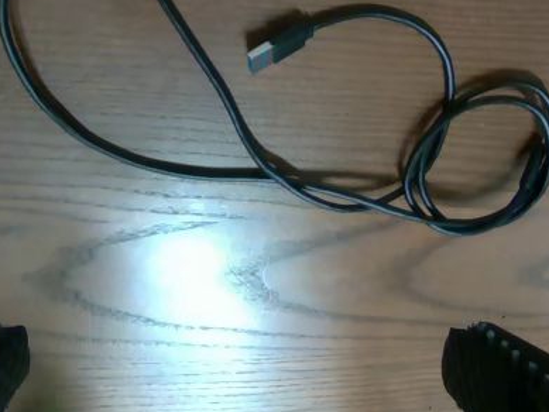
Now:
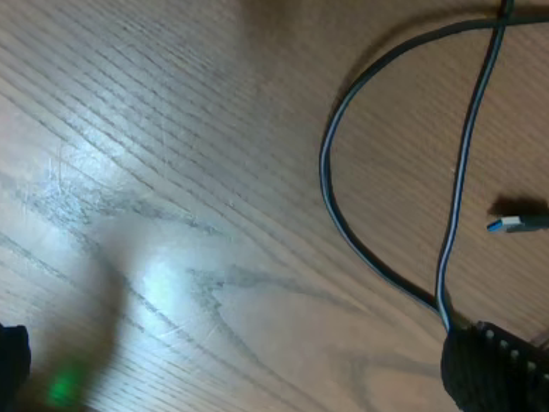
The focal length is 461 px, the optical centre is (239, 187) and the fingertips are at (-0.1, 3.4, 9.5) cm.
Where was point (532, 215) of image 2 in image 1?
[282, 31]
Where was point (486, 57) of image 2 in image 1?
out of view
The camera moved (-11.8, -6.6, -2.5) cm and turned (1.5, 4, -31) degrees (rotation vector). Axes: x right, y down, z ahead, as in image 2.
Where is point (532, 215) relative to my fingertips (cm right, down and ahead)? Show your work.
Same point in image 1: (282, 31)
Lens distortion: small
With the camera's turn undone = (282, 31) rotated by (-1.5, -4, 31) degrees = (321, 80)
Parallax in x = 321 - 532 = -211 px
Pixels from centre = 321 - 239 = 82 px
Depth = (focal length * move right - pixels from centre * move ahead) / parallax = (461 * (-11.8) - 82 * (-2.5)) / (-211) = (-5439.8 - (-205)) / (-211) = -5234.8 / (-211) = 24.8 cm
Right of the camera ~ 16.0 cm
Down from the camera ~ 1.5 cm
From the fingertips = (right, down, depth) - fingertips = (16.0, 1.5, 24.8) - (-0.1, 3.4, 9.5) = (16.1, -1.9, 15.3) cm
Would the fingertips close on that exact spot? no
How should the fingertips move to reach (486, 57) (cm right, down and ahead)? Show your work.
Same point in image 1: out of view, so can't triangulate
Depth ~ 22.1 cm
Right of the camera ~ 12.0 cm
Down from the camera ~ -6.3 cm
From the fingertips = (right, down, depth) - fingertips = (12.0, -6.3, 22.1) - (-0.1, 3.4, 9.5) = (12.1, -9.7, 12.6) cm
Would the fingertips close on that exact spot? no
